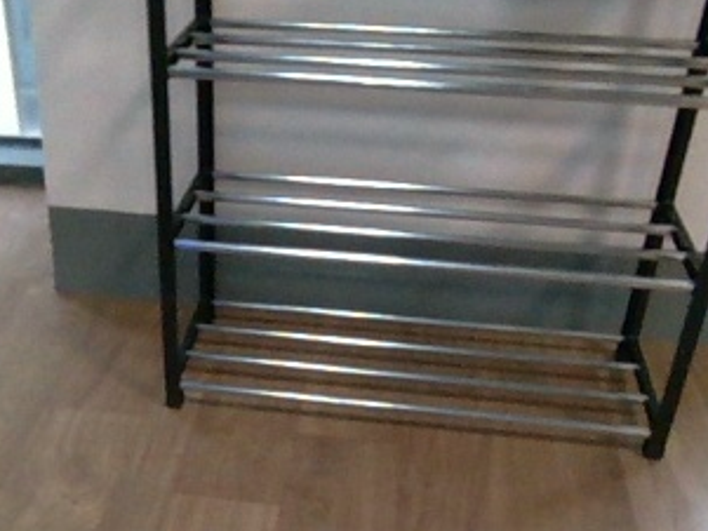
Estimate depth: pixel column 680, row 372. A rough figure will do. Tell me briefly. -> 36 in, roughly.
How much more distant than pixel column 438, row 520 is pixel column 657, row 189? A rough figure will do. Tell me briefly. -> By about 9 in.
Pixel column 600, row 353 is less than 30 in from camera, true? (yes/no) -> no
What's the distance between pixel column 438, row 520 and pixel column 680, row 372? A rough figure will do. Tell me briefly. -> Looks like 11 in.
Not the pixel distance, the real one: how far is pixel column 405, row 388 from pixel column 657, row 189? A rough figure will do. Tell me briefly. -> 14 in
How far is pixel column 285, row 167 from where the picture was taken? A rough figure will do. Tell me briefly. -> Depth: 42 in.
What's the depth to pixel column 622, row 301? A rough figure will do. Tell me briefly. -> The depth is 45 in.
